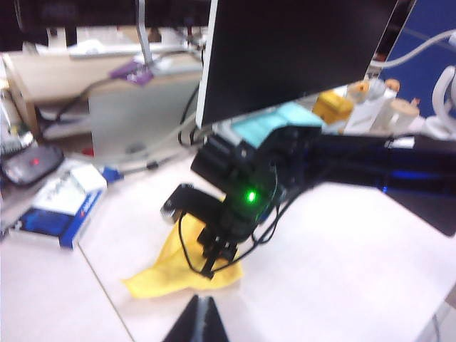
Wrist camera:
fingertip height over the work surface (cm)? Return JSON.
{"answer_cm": 37.1}
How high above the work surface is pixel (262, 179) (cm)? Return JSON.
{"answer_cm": 23.4}
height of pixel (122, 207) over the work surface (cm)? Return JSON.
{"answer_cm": 0.0}
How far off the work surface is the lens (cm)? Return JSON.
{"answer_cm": 46.1}
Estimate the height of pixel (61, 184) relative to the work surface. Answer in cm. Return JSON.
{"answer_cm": 2.1}
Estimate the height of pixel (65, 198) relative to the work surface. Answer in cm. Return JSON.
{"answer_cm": 2.2}
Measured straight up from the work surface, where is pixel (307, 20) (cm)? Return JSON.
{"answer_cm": 33.4}
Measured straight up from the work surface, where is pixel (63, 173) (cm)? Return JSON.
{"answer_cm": 2.4}
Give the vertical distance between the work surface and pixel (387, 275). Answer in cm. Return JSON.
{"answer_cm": 0.0}
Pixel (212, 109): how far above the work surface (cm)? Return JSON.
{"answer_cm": 20.6}
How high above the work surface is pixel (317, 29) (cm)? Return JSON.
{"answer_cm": 31.7}
